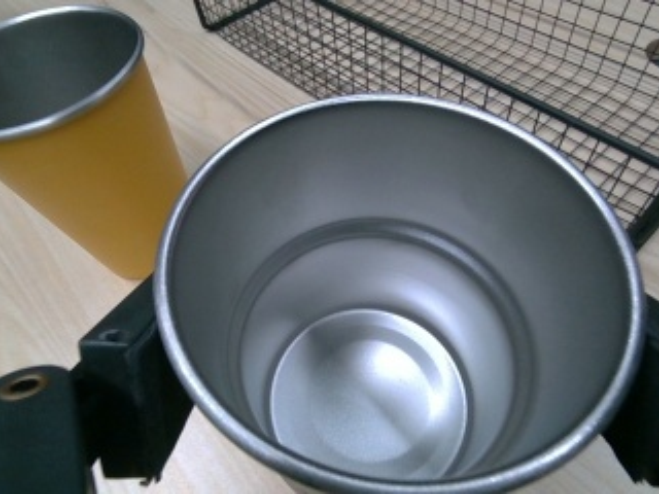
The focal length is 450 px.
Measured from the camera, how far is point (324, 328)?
0.422 feet

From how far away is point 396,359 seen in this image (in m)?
0.121

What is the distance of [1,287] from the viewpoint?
252 mm

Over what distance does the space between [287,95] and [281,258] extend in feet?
0.821

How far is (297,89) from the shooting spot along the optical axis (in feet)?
1.088

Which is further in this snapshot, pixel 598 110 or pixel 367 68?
pixel 367 68

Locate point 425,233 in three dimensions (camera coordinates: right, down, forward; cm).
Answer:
(2.3, -0.3, 11.0)

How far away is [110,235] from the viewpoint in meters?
0.206

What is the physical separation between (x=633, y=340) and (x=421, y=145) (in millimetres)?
52

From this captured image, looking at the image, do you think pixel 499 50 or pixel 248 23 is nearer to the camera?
pixel 499 50

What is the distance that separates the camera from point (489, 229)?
0.096 meters

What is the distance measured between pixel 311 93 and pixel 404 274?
9.50 inches

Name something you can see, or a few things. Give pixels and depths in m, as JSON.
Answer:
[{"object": "cup", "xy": [394, 299], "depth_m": 0.125}]

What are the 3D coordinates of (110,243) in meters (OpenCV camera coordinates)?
(-0.104, -0.001, 0.213)

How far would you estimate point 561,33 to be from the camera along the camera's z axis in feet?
1.126

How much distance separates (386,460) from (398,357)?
28 millimetres

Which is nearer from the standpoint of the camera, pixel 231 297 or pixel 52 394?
pixel 52 394

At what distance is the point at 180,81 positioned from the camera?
35.2 centimetres
